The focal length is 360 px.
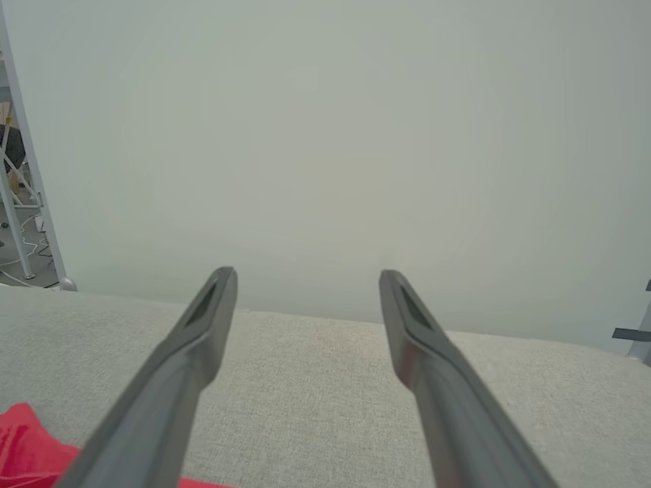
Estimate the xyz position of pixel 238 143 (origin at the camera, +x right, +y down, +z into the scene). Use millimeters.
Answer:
(-155, -177, 629)

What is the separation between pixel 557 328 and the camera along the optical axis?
2.120ft

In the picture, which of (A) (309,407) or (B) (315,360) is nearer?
(A) (309,407)

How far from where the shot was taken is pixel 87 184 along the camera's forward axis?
72.1 centimetres

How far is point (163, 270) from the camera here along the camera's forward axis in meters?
0.761

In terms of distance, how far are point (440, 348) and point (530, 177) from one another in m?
0.578

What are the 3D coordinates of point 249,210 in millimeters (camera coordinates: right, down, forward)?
(-144, -62, 670)

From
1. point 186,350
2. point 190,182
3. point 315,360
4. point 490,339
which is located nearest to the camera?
point 186,350

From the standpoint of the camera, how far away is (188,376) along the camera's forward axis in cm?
7.3

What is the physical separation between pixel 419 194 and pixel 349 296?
0.229 metres

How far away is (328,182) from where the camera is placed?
2.049ft

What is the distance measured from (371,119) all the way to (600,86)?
31.1cm

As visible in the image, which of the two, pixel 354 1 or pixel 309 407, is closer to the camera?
pixel 309 407

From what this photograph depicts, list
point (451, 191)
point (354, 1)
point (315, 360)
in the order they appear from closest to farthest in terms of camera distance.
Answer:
point (315, 360) < point (354, 1) < point (451, 191)

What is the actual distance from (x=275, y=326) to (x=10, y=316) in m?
0.362

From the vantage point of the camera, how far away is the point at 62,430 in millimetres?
281

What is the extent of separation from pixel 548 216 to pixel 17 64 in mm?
1016

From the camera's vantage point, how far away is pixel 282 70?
0.573m

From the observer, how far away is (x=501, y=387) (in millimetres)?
375

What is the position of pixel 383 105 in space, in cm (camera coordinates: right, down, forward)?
(8.8, -21.4, 56.7)

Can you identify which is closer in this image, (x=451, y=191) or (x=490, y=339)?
(x=490, y=339)

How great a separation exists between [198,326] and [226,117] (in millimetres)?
602

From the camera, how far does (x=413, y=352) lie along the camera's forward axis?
0.274 ft
